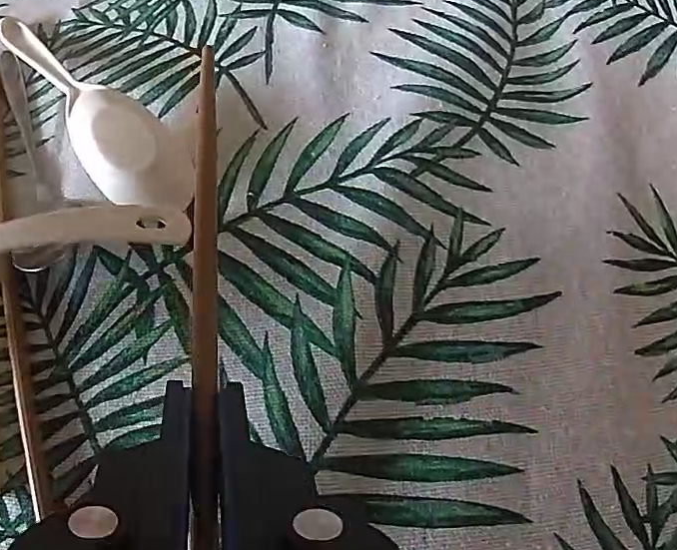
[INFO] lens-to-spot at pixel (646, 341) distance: 162 millimeters
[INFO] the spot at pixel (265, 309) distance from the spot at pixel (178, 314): 26 millimeters
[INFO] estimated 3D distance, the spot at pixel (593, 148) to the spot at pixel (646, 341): 68 millimeters
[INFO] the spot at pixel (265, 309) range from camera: 174 millimeters
